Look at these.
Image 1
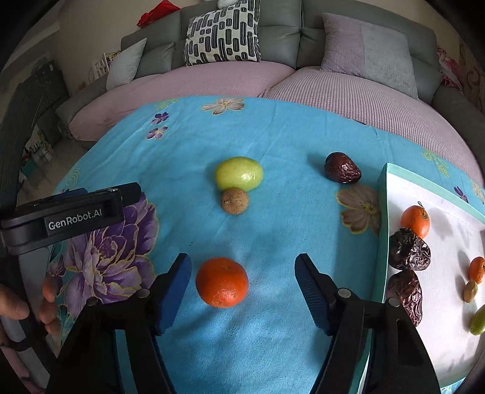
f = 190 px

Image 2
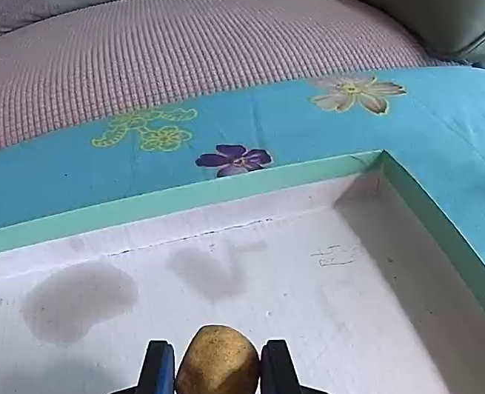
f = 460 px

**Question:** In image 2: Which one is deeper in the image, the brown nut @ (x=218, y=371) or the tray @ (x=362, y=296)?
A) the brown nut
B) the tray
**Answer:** B)

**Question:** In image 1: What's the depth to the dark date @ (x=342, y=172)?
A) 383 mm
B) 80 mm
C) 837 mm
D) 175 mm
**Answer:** D)

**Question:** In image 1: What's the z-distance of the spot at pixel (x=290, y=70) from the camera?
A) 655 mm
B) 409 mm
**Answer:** A)

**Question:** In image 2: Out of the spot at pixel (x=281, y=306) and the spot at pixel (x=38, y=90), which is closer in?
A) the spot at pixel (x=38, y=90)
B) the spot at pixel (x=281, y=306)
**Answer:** B)

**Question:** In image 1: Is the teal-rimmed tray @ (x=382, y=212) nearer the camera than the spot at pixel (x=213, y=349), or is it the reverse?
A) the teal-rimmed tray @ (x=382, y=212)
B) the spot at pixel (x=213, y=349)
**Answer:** B)

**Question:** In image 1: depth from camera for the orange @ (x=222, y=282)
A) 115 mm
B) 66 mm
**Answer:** A)

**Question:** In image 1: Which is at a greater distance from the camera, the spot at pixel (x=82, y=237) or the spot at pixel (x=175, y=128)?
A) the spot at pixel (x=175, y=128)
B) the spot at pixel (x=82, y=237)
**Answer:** A)

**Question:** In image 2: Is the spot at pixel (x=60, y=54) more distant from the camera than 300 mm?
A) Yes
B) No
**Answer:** A)

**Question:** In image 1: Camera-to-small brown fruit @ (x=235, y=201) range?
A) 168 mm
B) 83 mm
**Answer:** A)

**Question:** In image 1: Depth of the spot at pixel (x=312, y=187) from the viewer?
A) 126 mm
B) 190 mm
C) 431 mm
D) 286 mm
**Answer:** B)

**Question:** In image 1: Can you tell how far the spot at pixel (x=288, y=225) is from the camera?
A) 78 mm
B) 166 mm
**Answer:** B)

